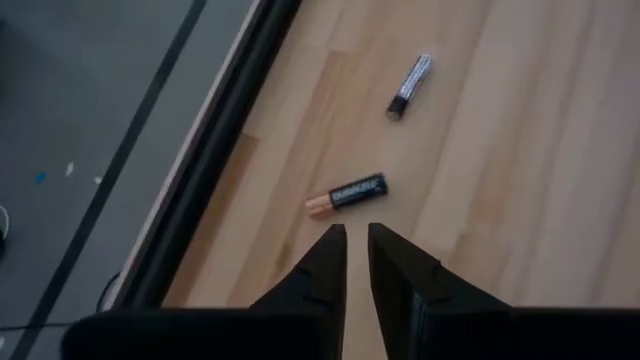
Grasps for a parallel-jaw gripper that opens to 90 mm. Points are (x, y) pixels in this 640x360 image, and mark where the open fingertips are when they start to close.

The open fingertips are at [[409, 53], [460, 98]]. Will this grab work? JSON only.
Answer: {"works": false, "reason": "slips"}

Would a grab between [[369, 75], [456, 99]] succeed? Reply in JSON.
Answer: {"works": true}

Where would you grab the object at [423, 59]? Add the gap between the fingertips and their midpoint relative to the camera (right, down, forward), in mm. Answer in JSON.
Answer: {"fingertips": [[388, 78], [434, 97]], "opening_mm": 31, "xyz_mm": [56, -60, 203]}

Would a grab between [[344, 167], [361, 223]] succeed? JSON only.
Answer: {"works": true}

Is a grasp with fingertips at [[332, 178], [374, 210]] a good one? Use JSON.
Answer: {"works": false, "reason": "slips"}

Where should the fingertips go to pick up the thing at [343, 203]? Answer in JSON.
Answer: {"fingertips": [[349, 166], [362, 221]]}

